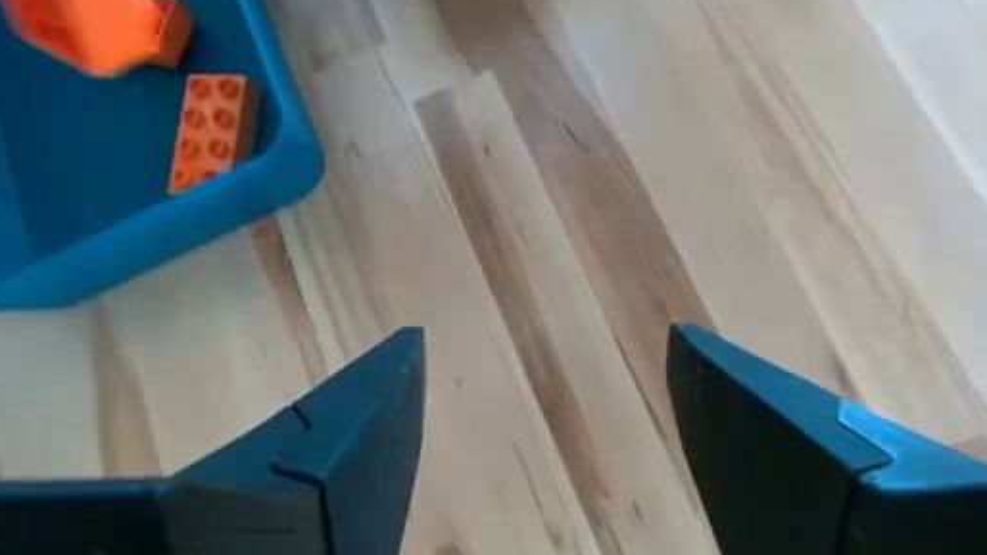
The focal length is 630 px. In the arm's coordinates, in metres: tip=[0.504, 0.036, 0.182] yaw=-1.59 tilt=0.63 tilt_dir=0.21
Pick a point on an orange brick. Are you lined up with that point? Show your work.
Orange brick: at (219, 110)
Spot straight below the gripper: (581, 382)
Offset right in the image ≈ -0.174 m
Offset up in the image ≈ 0.130 m
Image right, in the arm's axes = (cos(yaw), sin(yaw)) = (cos(-1.59), sin(-1.59)) = (-0.019, -1.000)
Image up, in the arm's axes = (-sin(yaw), cos(yaw)) = (1.000, -0.019)
Move = offset right * image right + offset up * image up = -0.174 * (-0.019, -1.000) + 0.130 * (1.000, -0.019) = (0.133, 0.172) m
Goal = tip + move = (0.504, 0.036) + (0.133, 0.172) = (0.637, 0.208) m
Length of the move = sqrt(0.133^2 + 0.172^2) = 0.217 m
Lined up (within 0.02 m)? 0.217 >= 0.02, so no
